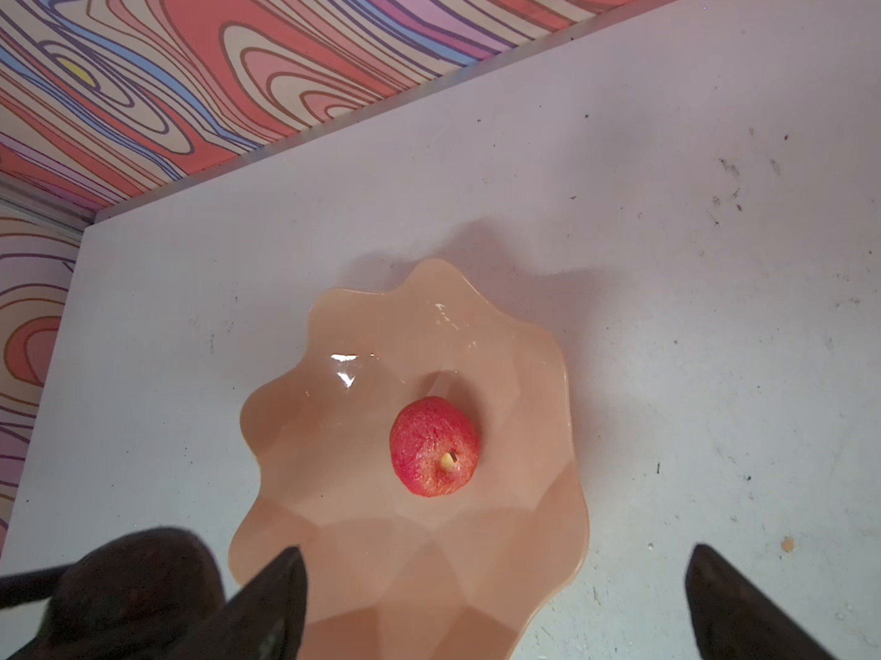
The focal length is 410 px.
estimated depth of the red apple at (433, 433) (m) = 0.271
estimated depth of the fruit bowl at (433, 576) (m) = 0.279
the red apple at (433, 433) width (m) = 0.058
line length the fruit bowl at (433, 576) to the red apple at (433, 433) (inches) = 3.6
